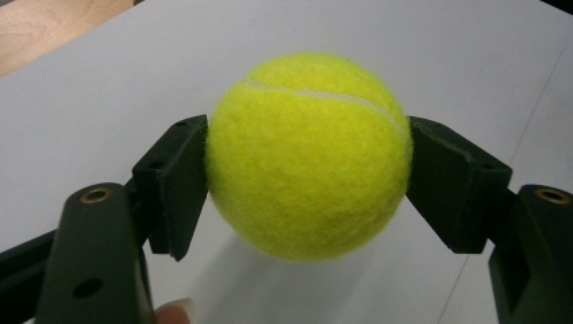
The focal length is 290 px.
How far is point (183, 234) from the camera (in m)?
0.085
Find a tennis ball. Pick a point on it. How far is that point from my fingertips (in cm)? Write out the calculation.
Where the fingertips would meet: at (299, 149), depth ~ 10.8 cm
Tennis ball: at (308, 147), depth ~ 8.1 cm
Ahead = object depth - fingertip depth = 8.1 - 10.8 = -2.7 cm
Right of the fingertips ~ 0.1 cm
Down from the fingertips ~ 0.1 cm
Total distance = sqrt(ahead**2 + right**2 + down**2) = sqrt((-2.7)**2 + 0.1**2 + 0.1**2) = 2.7 cm
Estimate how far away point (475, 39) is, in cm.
26.0
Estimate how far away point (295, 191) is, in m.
0.083
